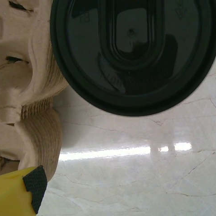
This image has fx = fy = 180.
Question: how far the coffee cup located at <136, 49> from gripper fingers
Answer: 6.4 cm.

